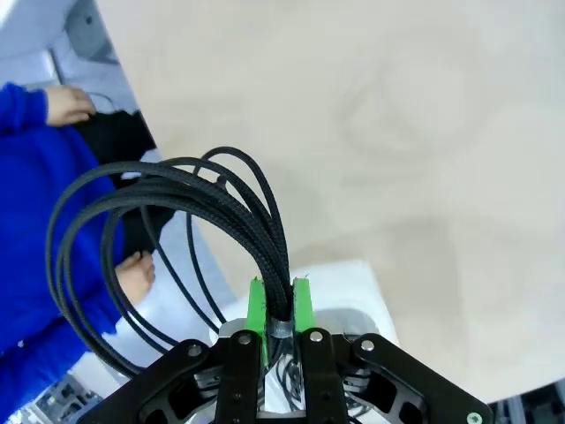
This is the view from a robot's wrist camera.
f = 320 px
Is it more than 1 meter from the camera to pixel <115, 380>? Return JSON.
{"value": true}
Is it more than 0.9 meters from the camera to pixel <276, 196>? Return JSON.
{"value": false}
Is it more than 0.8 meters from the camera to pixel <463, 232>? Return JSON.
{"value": false}
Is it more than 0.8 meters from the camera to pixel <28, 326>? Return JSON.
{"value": false}
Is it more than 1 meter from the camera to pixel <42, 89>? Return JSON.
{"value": false}
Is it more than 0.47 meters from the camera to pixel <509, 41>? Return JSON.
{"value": false}
